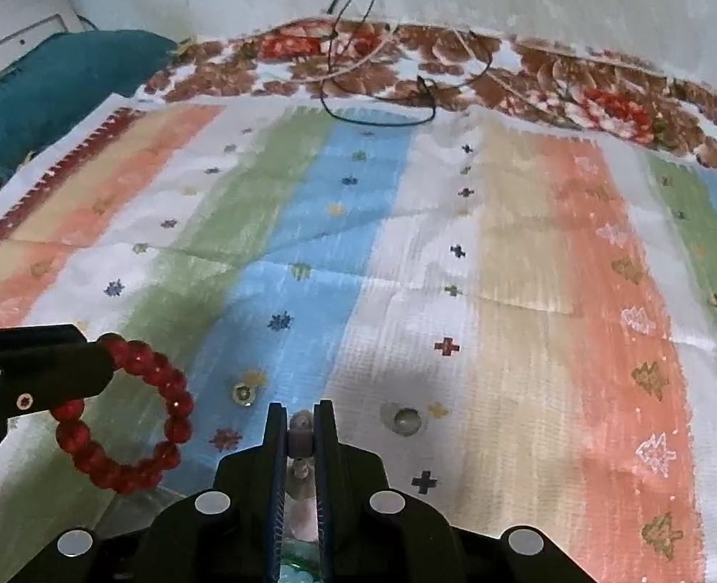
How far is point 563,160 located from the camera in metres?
0.577

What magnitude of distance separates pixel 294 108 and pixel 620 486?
695mm

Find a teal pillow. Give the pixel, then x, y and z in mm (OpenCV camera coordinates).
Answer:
(21, 95), at (-658, -411, 632)

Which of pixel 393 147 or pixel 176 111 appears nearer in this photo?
pixel 393 147

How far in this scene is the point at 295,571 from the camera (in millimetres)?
221

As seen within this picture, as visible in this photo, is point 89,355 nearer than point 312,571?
Yes

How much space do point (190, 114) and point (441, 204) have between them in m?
0.503

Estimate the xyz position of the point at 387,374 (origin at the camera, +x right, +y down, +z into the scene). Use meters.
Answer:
(0.022, 0.063, 0.334)

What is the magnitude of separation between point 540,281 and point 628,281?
0.109 metres

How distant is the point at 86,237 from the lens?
474 mm

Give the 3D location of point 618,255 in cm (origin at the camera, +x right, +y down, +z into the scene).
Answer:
(29.1, -4.3, 43.4)

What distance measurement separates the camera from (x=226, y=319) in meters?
0.380

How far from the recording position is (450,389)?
32.3cm

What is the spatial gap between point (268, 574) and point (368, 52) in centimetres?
95.0

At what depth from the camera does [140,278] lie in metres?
0.415

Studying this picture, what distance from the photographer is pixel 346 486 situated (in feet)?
0.288

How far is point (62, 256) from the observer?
446mm

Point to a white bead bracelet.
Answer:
(303, 437)

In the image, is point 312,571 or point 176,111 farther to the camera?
point 176,111
